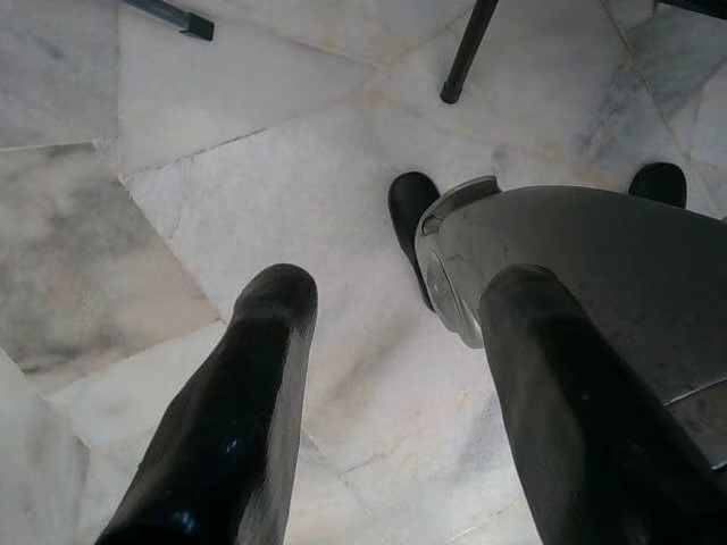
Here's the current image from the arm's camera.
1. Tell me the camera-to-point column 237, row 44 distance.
Measured from the camera, point column 237, row 44 is 54.7 centimetres away.
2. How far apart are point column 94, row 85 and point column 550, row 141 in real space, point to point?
Measured point to point, point column 94, row 85 and point column 550, row 141 are 57.2 centimetres apart.
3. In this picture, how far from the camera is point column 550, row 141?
Point column 550, row 141 lies at roughly 56.9 centimetres from the camera.
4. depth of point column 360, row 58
Looking through the camera, point column 360, row 58 is about 54.8 centimetres away.
